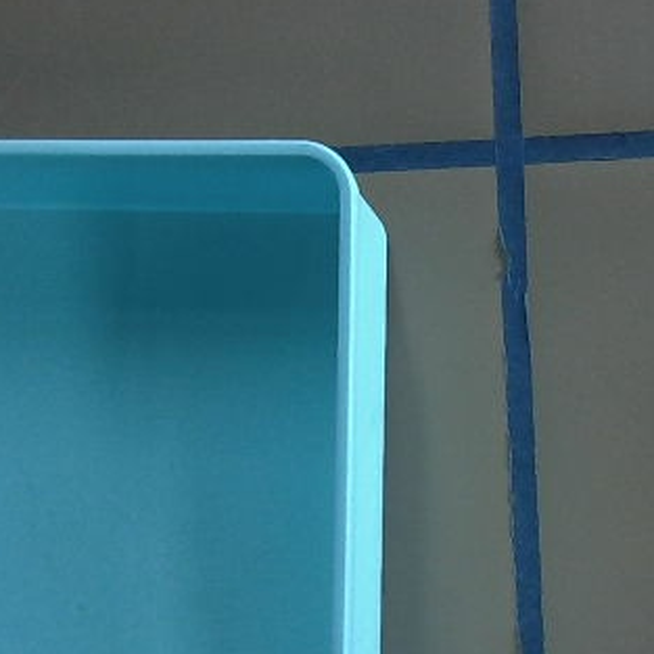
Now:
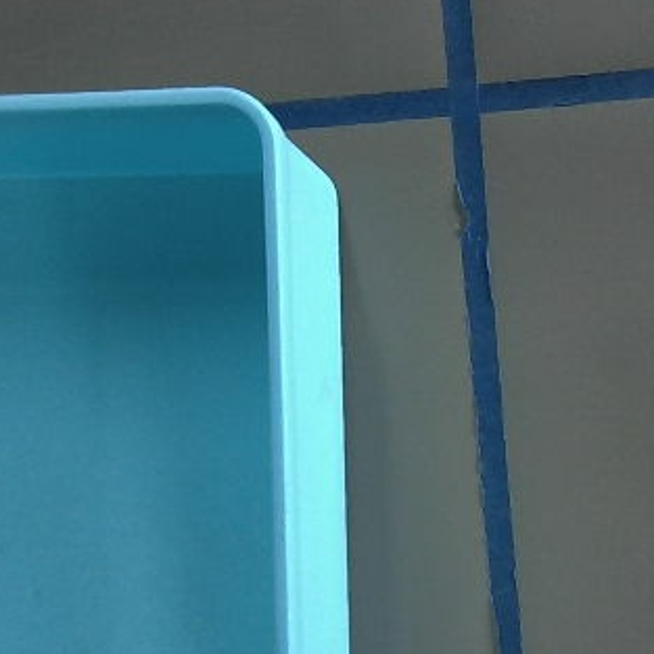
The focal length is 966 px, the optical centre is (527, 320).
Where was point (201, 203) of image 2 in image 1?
[257, 239]
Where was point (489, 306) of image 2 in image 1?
[526, 345]
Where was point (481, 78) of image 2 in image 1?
[526, 132]
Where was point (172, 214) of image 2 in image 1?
[228, 248]
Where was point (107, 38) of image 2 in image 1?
[174, 81]
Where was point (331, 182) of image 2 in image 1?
[381, 223]
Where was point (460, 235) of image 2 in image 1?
[501, 277]
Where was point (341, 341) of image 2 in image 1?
[384, 374]
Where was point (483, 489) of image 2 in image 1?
[513, 520]
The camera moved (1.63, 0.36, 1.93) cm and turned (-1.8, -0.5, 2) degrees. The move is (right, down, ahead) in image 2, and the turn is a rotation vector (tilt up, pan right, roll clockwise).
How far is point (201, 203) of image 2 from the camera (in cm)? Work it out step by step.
Match in image 1: (257, 239)
Lens distortion: small
With the camera's turn undone = (257, 239) rotated by (1.8, 0.5, -2) degrees = (262, 218)
Parallax in x = 262 - 201 = 61 px
Pixels from centre = 262 - 527 = -265 px
Depth = (focal length * move right - pixels from centre * move ahead) / parallax = (966 * 1.63 - (-265) * 1.93) / 61 = (1574.58 - (-511.45)) / 61 = 2086.03 / 61 = 34.2 cm
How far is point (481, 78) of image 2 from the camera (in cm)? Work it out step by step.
Match in image 1: (526, 132)
Lens distortion: small
With the camera's turn undone = (526, 132) rotated by (1.8, 0.5, -2) degrees = (527, 100)
Parallax in x = 527 - 481 = 46 px
Pixels from centre = 527 - 527 = 0 px
Depth = (focal length * move right - pixels from centre * move ahead) / parallax = (966 * 1.63 - 0 * 1.93) / 46 = (1574.58 - 0) / 46 = 1574.58 / 46 = 34.2 cm
